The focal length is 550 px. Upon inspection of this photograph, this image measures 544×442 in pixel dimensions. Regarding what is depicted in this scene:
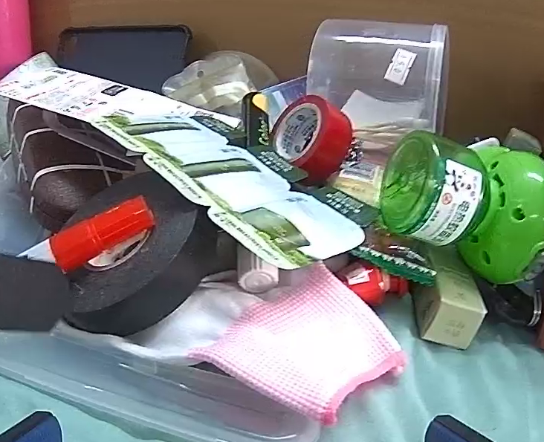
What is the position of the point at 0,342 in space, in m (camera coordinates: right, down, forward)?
(-0.120, 0.052, 0.220)

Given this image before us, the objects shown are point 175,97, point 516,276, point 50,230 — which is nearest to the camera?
point 516,276

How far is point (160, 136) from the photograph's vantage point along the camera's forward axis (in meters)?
0.26

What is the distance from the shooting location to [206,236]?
0.716ft

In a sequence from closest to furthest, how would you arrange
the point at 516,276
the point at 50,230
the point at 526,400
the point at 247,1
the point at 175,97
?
1. the point at 526,400
2. the point at 516,276
3. the point at 50,230
4. the point at 175,97
5. the point at 247,1

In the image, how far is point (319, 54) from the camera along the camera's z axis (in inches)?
13.34

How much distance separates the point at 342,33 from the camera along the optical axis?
33.9 cm

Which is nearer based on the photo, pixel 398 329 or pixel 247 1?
pixel 398 329

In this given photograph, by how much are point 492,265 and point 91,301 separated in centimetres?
17.3

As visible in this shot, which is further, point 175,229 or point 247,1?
point 247,1

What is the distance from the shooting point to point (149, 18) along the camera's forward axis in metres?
0.45

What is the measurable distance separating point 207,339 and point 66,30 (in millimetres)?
380

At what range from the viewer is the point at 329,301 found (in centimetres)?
22.2

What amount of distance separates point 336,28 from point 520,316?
0.696ft

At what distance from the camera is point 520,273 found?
0.23 m

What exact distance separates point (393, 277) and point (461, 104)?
0.21m

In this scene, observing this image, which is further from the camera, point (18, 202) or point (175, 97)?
point (175, 97)

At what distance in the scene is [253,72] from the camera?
41.9 centimetres

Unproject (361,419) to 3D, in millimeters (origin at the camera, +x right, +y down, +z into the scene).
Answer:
(33, 71, 190)

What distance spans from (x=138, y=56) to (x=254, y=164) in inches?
8.81

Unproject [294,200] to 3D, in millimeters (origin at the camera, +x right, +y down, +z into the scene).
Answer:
(10, -9, 249)

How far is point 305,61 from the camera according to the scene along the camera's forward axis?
419 mm

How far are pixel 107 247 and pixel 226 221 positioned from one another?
49mm
